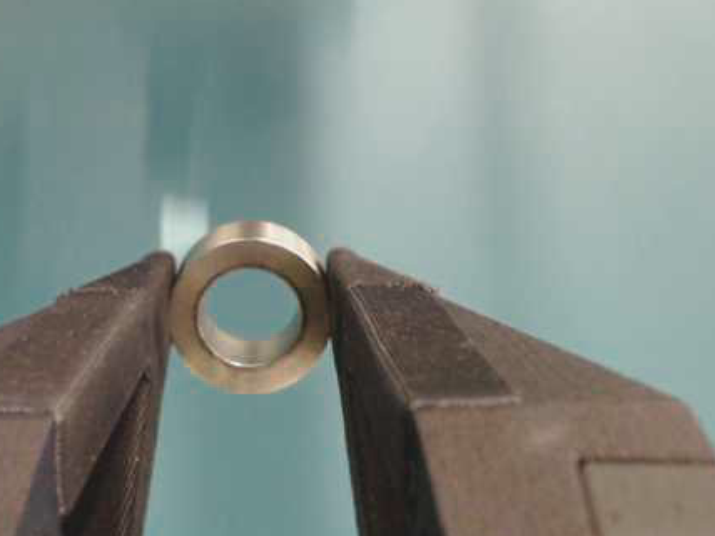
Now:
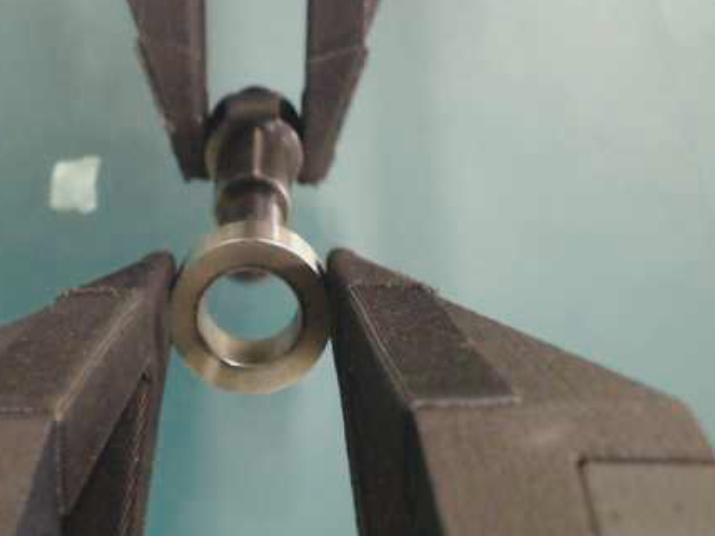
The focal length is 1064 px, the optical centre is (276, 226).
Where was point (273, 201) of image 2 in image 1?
moved
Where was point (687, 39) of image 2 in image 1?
out of view
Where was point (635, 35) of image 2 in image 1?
out of view
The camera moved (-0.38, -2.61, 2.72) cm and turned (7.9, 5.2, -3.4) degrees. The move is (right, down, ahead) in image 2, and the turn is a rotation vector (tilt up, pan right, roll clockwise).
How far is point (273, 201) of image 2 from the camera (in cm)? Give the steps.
Same point in image 1: it moved, so can't triangulate
Estimated depth ≈ 15.5 cm
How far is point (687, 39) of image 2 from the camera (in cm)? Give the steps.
Same point in image 1: out of view, so can't triangulate
Estimated depth ≈ 34.6 cm
